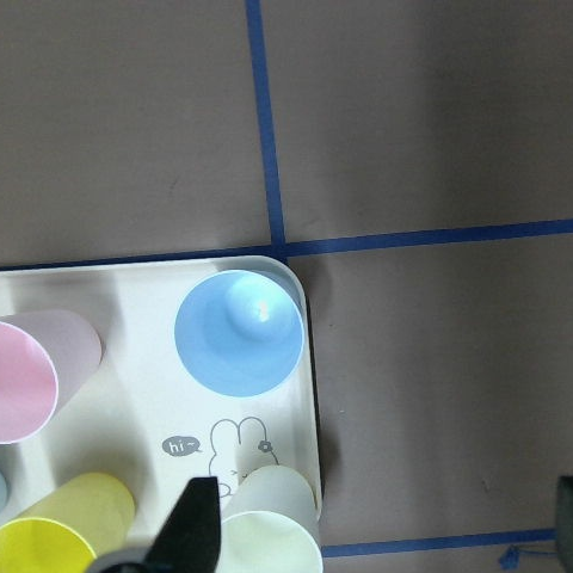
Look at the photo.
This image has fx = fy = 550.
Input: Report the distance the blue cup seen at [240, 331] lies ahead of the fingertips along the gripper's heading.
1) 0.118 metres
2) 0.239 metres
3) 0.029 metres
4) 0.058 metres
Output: 2) 0.239 metres
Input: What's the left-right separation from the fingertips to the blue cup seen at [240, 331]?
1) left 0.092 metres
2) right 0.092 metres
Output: 1) left 0.092 metres
